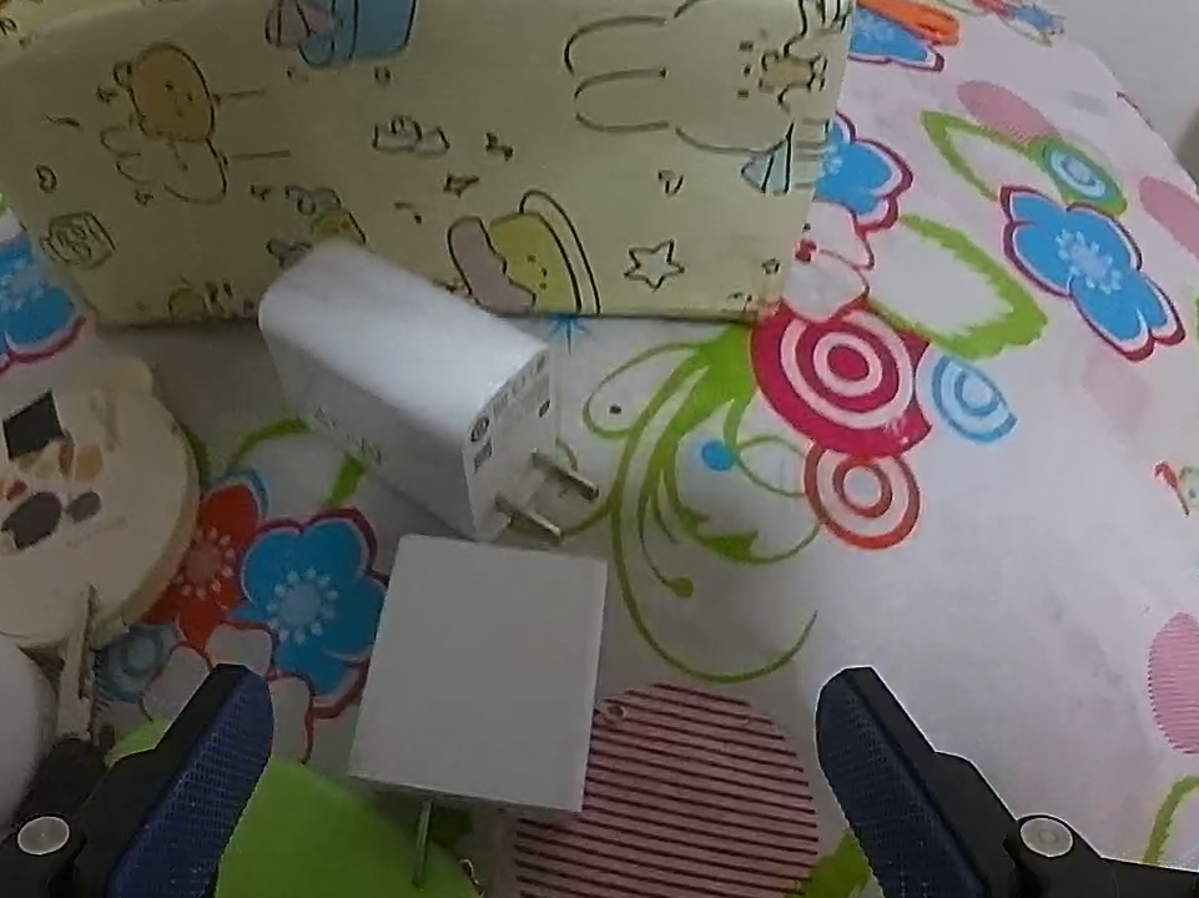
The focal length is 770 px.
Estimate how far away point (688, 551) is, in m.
0.16
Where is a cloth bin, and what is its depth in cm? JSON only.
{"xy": [411, 102], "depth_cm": 13.7}
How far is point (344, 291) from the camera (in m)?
0.14
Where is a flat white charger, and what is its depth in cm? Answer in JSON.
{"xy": [479, 689], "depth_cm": 12.4}
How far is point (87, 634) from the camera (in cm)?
14.4
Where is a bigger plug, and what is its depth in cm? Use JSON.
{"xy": [411, 383], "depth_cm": 13.4}
